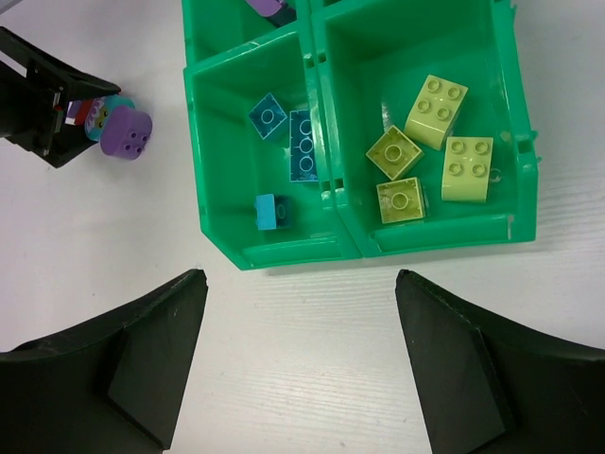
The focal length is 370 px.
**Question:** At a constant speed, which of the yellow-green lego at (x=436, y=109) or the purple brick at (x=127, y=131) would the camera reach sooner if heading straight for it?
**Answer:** The yellow-green lego

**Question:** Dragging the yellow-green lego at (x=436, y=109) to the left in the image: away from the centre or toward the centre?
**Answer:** Toward the centre

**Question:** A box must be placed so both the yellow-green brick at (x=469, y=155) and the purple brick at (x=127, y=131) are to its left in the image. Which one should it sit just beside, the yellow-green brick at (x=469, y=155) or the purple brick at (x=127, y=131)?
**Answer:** The yellow-green brick

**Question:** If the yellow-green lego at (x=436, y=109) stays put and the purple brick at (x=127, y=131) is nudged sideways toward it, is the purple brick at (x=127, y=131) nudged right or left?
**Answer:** Right

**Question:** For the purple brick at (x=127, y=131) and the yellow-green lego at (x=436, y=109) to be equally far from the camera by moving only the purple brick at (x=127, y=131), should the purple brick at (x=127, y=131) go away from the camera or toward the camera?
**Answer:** Toward the camera

